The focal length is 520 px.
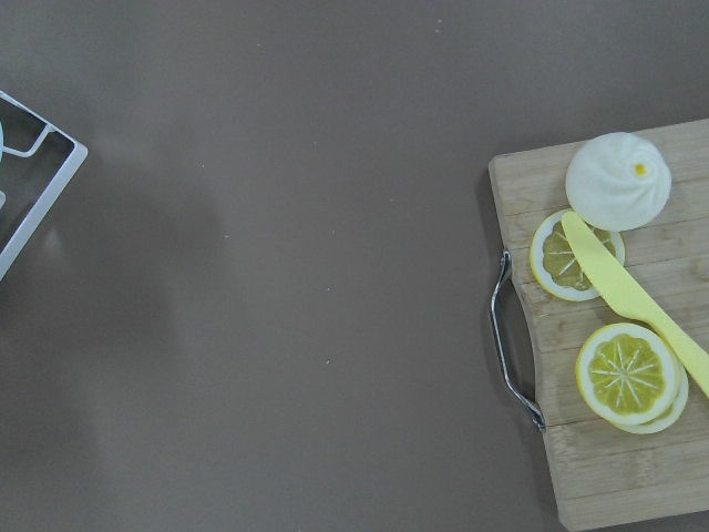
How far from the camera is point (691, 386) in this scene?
31.7cm

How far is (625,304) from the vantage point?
1.032 ft

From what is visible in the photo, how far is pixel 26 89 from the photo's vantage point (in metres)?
0.372

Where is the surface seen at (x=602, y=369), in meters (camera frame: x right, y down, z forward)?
(0.146, 0.060, 0.305)

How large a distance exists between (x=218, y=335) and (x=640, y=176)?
0.911 ft

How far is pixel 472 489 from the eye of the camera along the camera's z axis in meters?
0.331

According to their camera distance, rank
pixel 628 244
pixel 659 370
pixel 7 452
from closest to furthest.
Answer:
1. pixel 659 370
2. pixel 628 244
3. pixel 7 452

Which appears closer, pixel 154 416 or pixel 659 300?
pixel 659 300

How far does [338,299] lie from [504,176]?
13.5 cm

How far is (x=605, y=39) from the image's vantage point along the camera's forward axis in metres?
0.354

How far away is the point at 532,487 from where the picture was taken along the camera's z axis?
329mm

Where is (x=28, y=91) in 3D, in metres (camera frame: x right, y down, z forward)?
(-0.237, -0.129, 0.372)

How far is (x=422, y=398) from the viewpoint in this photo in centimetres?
33.8

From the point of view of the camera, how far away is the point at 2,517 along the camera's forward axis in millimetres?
344

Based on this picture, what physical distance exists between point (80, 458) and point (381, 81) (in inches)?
12.94

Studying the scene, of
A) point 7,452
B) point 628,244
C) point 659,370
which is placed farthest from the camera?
point 7,452

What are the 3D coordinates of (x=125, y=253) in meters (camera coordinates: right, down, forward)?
(-0.159, -0.011, 0.357)

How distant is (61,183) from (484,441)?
33.9cm

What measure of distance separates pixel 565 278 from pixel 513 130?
0.108 meters

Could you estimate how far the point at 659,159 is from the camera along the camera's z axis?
0.971 ft

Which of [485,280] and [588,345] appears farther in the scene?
[485,280]

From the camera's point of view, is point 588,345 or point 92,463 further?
point 92,463

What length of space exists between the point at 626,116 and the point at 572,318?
14.4 centimetres
